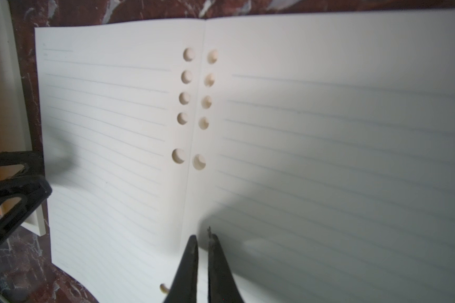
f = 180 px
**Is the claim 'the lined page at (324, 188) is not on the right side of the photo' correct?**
no

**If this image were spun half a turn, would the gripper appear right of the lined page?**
yes

